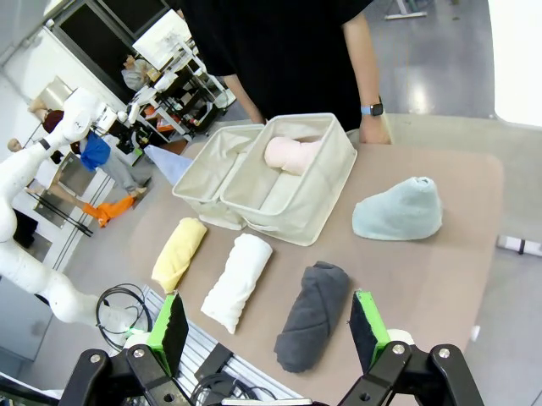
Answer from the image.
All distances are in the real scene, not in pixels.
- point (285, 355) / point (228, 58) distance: 71.5 centimetres
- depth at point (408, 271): 53.0 centimetres
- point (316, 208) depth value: 65.8 centimetres
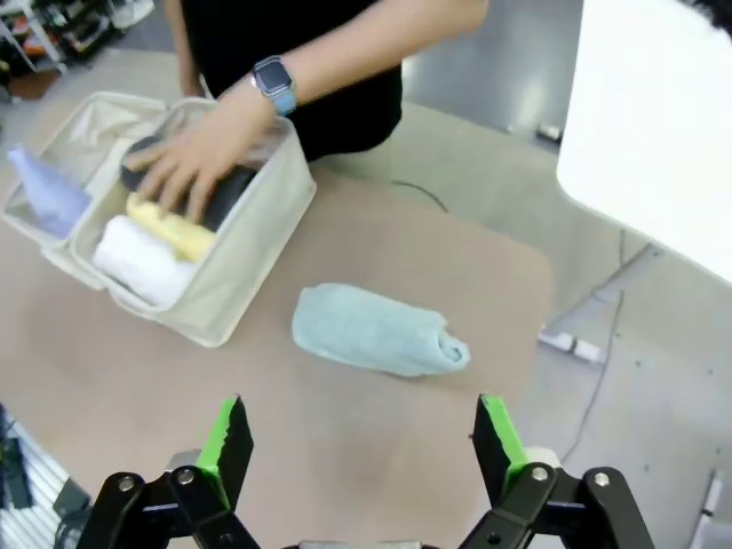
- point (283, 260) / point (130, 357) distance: 26.3 centimetres
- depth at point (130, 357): 52.0 centimetres
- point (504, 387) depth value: 49.0 centimetres
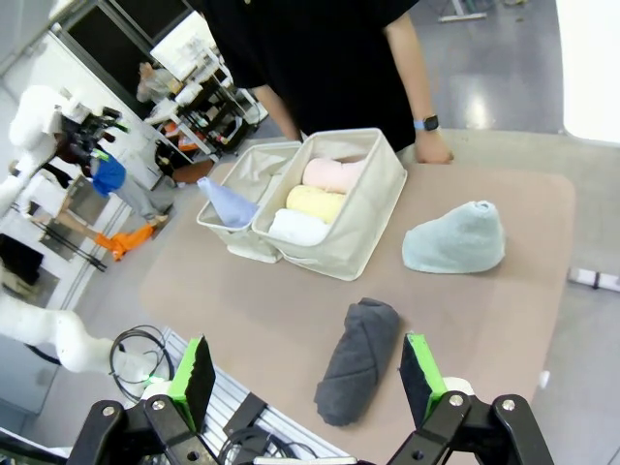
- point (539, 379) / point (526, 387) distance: 2.3 centimetres
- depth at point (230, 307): 84.0 centimetres
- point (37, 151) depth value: 70.7 centimetres
